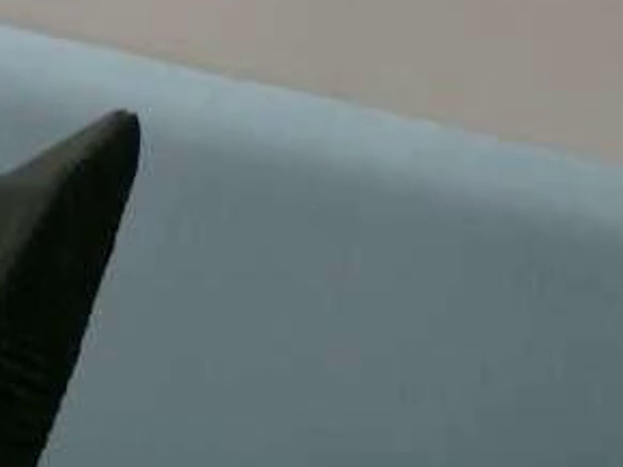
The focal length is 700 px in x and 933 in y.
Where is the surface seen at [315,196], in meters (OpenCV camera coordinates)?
(0.005, -0.027, 0.661)

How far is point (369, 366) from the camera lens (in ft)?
2.34

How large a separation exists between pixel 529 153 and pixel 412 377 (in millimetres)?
213

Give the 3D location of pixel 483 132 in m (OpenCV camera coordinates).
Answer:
(0.186, -0.082, 0.739)

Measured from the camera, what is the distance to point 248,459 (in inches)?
29.24

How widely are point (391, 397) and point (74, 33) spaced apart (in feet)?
1.38

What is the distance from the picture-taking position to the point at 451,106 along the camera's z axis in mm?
730

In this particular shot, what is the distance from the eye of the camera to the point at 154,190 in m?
0.66

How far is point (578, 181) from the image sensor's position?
0.70 metres

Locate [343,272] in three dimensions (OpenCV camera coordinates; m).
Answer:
(0.033, 0.027, 0.683)

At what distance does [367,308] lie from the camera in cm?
69.5

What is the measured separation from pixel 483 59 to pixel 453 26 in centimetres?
4.2

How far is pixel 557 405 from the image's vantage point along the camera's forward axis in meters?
0.73

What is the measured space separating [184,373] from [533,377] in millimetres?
355

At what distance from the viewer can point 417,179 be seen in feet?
2.17

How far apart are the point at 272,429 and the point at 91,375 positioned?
0.602ft

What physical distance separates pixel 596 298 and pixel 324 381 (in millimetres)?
281

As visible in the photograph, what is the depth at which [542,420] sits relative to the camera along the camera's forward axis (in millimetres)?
739
